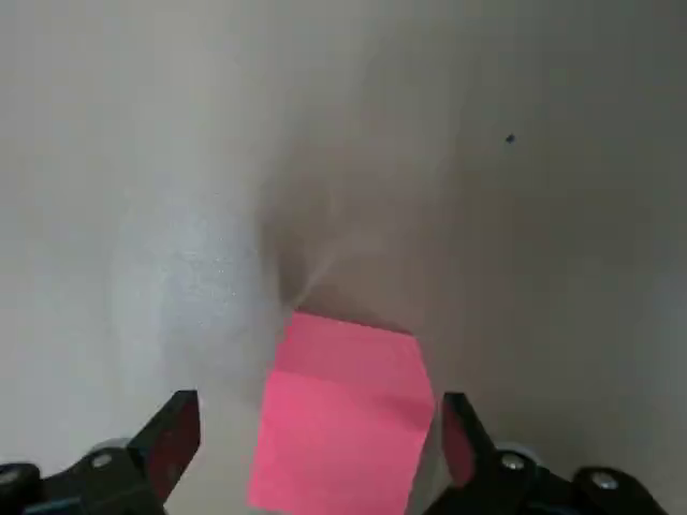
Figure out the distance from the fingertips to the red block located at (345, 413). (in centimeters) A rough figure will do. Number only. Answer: 2
